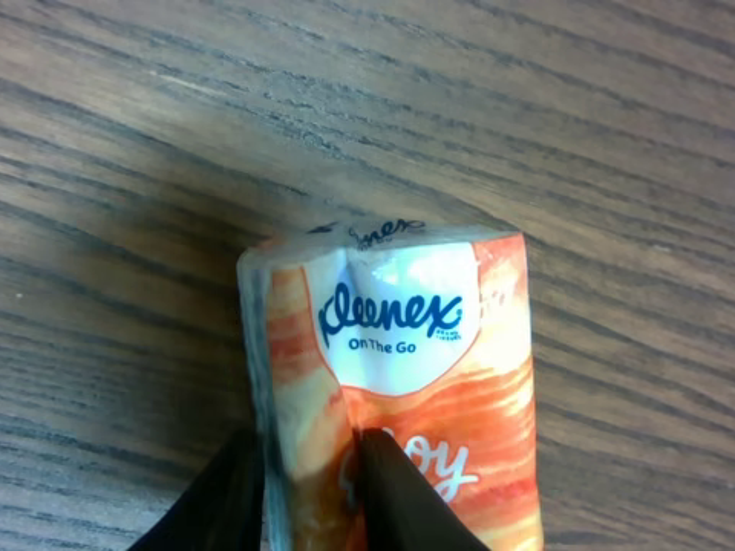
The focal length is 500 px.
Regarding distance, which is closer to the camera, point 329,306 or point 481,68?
point 329,306

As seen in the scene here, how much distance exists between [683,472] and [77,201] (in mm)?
159

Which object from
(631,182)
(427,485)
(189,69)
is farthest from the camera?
(631,182)

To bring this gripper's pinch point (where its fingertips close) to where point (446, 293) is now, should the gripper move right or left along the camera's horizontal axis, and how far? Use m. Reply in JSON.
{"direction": "right", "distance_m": 0.023}

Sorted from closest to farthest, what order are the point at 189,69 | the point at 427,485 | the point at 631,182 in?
1. the point at 427,485
2. the point at 189,69
3. the point at 631,182

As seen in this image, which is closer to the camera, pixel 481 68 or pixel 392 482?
pixel 392 482

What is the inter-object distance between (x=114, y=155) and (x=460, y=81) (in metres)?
0.07

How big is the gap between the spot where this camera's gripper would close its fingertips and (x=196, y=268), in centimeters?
4.3

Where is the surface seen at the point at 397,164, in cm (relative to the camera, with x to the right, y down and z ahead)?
(0.6, -2.4, 10.6)

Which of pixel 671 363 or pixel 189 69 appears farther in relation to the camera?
pixel 671 363

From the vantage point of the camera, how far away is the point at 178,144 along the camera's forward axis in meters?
0.09

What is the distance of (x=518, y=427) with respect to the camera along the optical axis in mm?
93

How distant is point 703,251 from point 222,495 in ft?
0.41

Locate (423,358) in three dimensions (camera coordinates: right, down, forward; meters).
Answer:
(0.009, 0.014, 0.087)

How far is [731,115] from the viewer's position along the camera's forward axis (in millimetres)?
129

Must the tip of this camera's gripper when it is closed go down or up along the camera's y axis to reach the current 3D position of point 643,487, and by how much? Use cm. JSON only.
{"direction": "down", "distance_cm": 2.0}

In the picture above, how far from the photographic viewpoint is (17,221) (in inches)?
3.40

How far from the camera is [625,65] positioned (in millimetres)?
119

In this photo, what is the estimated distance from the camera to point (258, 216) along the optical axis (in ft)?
0.33

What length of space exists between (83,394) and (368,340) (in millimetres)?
58

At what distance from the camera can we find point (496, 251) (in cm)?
8.7

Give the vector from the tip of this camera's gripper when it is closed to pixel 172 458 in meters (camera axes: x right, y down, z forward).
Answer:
(-0.031, 0.003, 0.005)

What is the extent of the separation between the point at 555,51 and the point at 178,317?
0.10 meters

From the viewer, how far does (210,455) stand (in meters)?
0.10

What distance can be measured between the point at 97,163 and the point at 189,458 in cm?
6.2

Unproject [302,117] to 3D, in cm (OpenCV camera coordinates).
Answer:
(-1.3, -3.2, 10.0)

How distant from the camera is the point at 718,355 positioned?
5.35 inches
